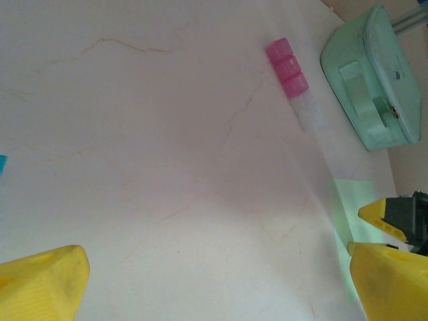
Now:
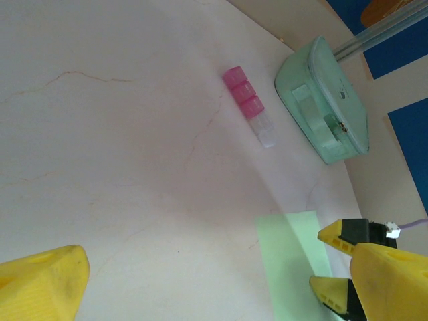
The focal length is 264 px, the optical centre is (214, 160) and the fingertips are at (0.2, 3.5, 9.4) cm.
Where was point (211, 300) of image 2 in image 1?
[239, 289]
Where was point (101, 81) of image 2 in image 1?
[137, 50]
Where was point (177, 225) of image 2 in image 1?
[210, 211]
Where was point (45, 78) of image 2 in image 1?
[80, 46]
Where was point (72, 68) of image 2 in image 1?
[107, 35]
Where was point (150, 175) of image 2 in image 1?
[184, 156]
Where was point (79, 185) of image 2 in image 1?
[112, 165]
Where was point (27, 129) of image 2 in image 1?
[61, 102]
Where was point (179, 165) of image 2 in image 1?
[215, 146]
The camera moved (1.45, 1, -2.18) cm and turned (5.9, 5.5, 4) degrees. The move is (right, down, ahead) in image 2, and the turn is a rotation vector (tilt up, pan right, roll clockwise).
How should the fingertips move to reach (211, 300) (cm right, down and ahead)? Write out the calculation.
Same point in image 1: (239, 289)
Lens distortion: small
With the camera's turn undone = (239, 289) rotated by (-5.9, -5.5, -4) degrees = (225, 322)
Shift in y = 322 - 300 = 22 px
Pixels from centre = 322 - 160 = 162 px
Depth = (focal length * move down - pixels from centre * move ahead) / shift = (264 * 1 - 162 * (-2.18)) / 22 = (264 - (-353.16)) / 22 = 617.16 / 22 = 28.1 cm
Right of the camera: about -0.3 cm
Down from the camera: about 15.2 cm
Offset = (right, down, depth) - fingertips = (-0.3, 15.2, 28.1) - (0.2, 3.5, 9.4) = (-0.5, 11.7, 18.7) cm
Would the fingertips close on that exact spot? no
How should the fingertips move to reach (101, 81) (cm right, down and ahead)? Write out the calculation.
Same point in image 1: (137, 50)
Lens distortion: small
With the camera's turn undone = (137, 50) rotated by (-5.9, -5.5, -4) degrees = (105, 84)
Shift in x = 105 - 101 = 4 px, too small to triangulate
Depth by eye: about 27.1 cm
Right of the camera = (x - centre x) * depth / focal length = (101 - 214) * 27.1 / 264 = -11.6 cm
Down from the camera = (y - centre y) * depth / focal length = (81 - 160) * 27.1 / 264 = -8.1 cm
Offset = (right, down, depth) - fingertips = (-11.6, -8.1, 27.1) - (0.2, 3.5, 9.4) = (-11.8, -11.6, 17.7) cm
Would the fingertips close on that exact spot? no
